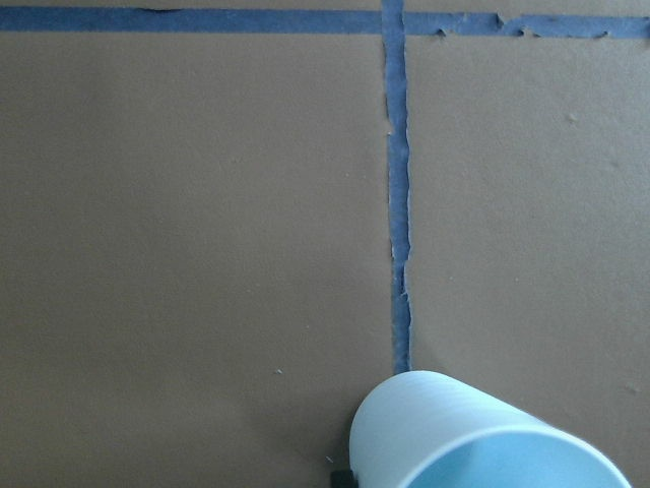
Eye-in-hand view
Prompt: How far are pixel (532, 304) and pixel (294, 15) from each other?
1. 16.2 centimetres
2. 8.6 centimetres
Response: 1. 16.2 centimetres

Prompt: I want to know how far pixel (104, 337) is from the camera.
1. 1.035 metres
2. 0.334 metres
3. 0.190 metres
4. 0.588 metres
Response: 3. 0.190 metres

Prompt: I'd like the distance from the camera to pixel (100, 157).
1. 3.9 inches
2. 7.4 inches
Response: 2. 7.4 inches

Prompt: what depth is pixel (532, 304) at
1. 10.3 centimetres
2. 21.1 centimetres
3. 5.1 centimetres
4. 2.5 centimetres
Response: 2. 21.1 centimetres

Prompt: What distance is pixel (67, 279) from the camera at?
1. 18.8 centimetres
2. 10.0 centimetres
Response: 1. 18.8 centimetres

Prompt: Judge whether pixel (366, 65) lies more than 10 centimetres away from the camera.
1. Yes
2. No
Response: 1. Yes

